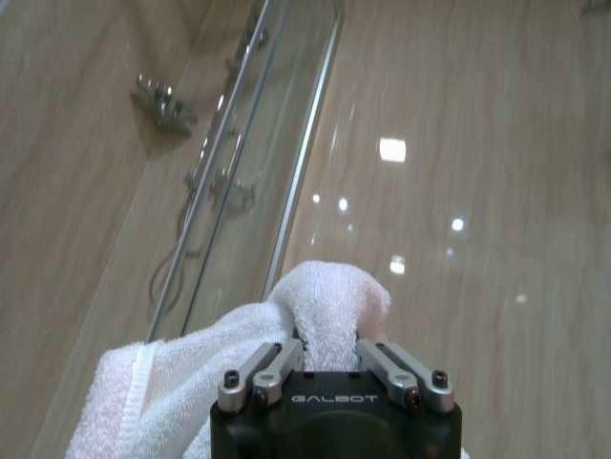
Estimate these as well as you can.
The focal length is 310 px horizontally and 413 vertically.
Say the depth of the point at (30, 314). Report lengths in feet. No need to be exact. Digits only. 4
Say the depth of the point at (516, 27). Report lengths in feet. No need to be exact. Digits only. 4
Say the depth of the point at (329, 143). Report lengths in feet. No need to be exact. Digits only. 5
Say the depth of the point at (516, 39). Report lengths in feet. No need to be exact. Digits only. 4
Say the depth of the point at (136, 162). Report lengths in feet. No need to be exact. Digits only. 5
